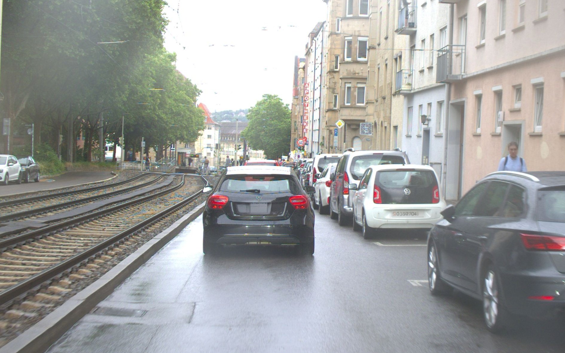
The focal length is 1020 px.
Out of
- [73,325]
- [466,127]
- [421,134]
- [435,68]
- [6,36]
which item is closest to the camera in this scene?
[73,325]

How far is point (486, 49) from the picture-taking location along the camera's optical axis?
1259 inches

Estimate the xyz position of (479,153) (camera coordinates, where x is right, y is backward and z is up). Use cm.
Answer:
(626, -3264, 74)

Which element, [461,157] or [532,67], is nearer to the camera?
[532,67]

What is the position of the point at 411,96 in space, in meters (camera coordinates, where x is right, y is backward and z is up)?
(6.20, -49.23, 3.83)

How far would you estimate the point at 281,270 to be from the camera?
13914mm

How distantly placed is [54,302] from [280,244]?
5.13m

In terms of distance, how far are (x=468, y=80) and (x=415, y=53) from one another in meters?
13.1

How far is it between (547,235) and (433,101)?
3410cm

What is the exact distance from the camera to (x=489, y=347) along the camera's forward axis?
852 centimetres

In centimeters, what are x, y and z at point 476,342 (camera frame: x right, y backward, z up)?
(167, -882, -142)

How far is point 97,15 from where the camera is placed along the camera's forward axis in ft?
222

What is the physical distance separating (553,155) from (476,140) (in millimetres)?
9168

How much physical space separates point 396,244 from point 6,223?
27.2ft

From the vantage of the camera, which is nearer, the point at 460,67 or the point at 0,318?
the point at 0,318

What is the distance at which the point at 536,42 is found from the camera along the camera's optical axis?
26.0 metres

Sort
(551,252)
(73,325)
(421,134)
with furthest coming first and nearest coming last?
1. (421,134)
2. (73,325)
3. (551,252)

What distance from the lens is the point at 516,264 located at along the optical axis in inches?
332

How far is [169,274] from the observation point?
44.1ft

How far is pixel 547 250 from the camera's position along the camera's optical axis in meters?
8.35

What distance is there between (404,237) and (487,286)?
10424 millimetres

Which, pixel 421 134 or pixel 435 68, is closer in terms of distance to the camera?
pixel 435 68

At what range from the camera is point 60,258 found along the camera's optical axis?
15635 millimetres
